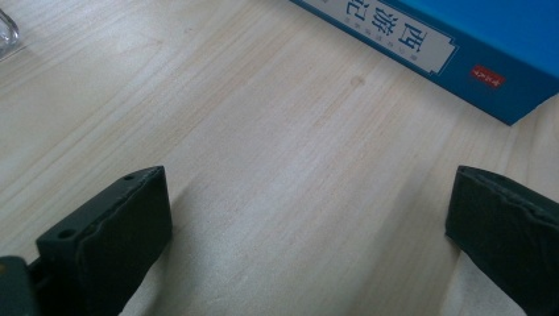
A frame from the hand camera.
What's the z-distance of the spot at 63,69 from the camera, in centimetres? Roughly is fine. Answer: 13 cm
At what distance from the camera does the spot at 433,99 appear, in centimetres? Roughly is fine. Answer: 12 cm
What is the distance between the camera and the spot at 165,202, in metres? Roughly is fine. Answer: 0.08 m
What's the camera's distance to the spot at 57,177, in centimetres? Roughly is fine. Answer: 10 cm
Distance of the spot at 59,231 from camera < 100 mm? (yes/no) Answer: yes
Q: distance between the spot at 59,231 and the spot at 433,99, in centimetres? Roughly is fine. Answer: 13 cm
